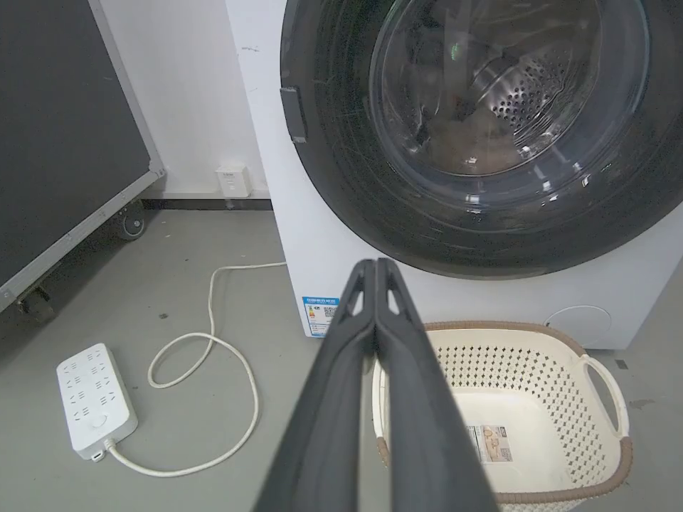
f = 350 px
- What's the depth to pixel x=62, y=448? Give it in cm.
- 63.7cm
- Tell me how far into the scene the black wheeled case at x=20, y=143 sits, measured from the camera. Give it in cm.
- 76.6cm
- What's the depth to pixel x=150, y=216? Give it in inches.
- 51.1in
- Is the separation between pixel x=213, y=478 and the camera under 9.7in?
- no
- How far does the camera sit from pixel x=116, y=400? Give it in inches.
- 26.2in
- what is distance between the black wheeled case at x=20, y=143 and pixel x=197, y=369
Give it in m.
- 0.606m
